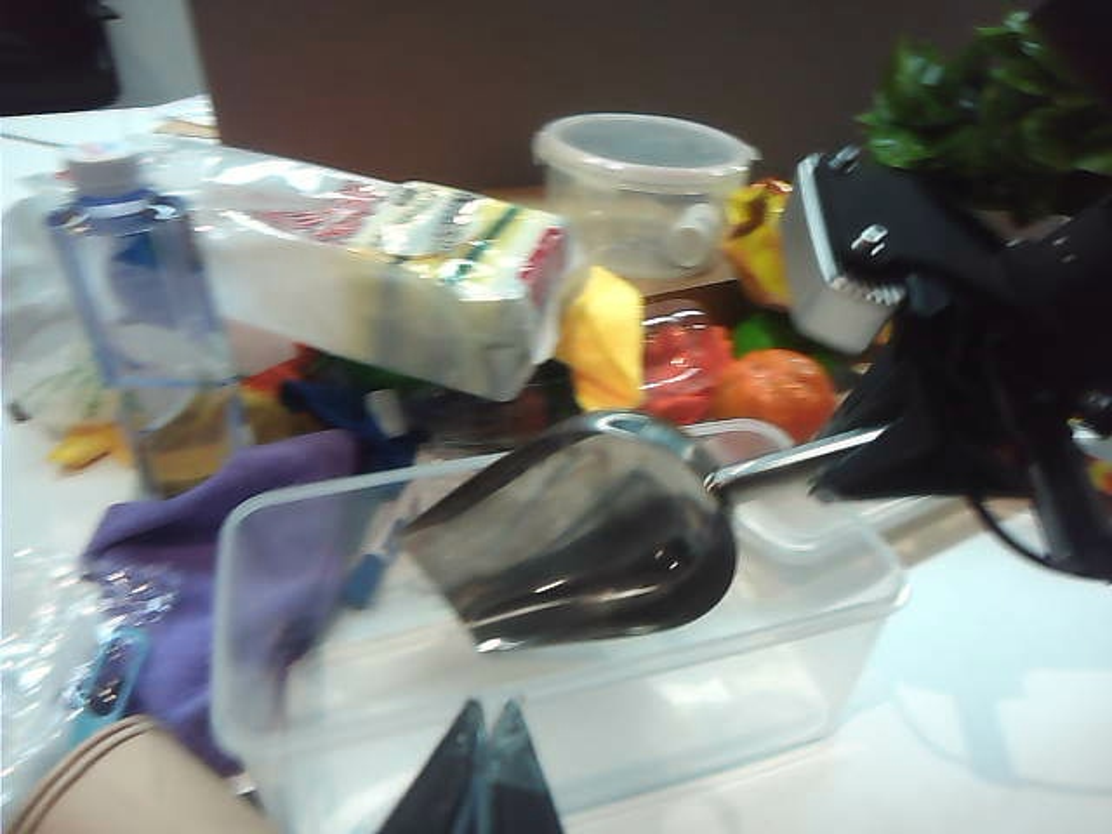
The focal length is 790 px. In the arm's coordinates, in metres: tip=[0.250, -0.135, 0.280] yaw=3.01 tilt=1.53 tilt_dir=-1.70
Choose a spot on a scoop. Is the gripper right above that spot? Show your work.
Scoop: at (574, 541)
Going straight down, the gripper lands: below the image
Gap right in the image: about 0.014 m
Gap up in the image: about 0.227 m
Image right, in the arm's axes = (cos(yaw), sin(yaw)) = (cos(3.01), sin(3.01)) = (-0.991, 0.131)
Image up, in the arm's axes = (-sin(yaw), cos(yaw)) = (-0.131, -0.991)
Move = gap right * image right + gap up * image up = 0.014 * (-0.991, 0.131) + 0.227 * (-0.131, -0.991) = (-0.044, -0.223) m
Goal = tip + move = (0.250, -0.135) + (-0.044, -0.223) = (0.206, -0.358) m
Distance to move = sqrt((-0.044)^2 + (-0.223)^2) = 0.227 m
Lined up (within 0.02 m)? 0.227 >= 0.02, so no
